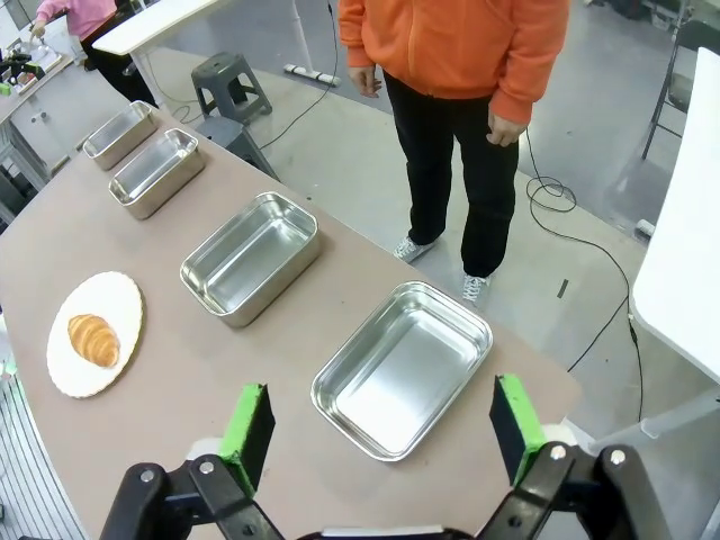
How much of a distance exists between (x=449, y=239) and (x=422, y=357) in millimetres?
1249

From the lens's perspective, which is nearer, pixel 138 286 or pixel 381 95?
pixel 138 286

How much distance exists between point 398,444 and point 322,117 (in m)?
2.147

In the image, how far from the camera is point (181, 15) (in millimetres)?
1186

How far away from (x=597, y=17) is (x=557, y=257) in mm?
2765

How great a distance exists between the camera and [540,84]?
0.662 metres

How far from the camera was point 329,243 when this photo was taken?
0.579 m

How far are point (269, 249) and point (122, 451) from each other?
0.368 m

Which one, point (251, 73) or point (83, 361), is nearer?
point (83, 361)

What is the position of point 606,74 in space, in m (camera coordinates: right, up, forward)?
(1.655, 1.367, 2.124)

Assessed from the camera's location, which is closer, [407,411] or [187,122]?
[407,411]

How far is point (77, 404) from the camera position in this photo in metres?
0.502

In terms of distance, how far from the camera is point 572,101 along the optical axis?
201.1 centimetres

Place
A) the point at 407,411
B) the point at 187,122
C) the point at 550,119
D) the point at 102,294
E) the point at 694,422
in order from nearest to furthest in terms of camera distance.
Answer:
the point at 407,411, the point at 102,294, the point at 694,422, the point at 550,119, the point at 187,122

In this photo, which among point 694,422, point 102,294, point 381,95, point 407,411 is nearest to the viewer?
point 407,411

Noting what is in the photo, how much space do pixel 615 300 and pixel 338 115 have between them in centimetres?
174.9

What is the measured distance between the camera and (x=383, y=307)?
455mm

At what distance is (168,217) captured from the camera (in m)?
0.669

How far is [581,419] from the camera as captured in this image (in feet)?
3.872

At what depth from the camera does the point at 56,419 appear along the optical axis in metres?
0.494

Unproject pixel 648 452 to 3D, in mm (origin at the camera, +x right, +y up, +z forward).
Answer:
(985, -597, 1044)

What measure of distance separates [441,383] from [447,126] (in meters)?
0.806

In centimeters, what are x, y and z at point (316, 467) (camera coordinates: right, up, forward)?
(-4.9, -21.3, 42.3)
